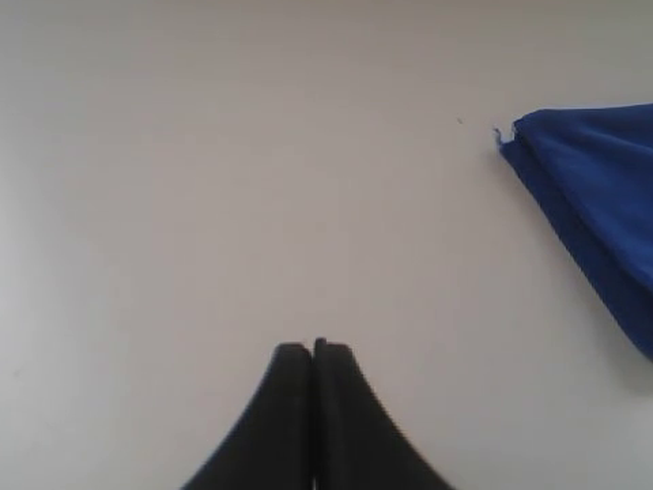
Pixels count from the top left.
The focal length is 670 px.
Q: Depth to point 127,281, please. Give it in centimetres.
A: 30.5 centimeters.
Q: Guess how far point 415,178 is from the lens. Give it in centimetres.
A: 36.4 centimeters.
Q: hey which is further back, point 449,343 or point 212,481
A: Point 449,343.
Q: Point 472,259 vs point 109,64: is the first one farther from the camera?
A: No.
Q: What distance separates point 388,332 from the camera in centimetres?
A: 28.6 centimeters.
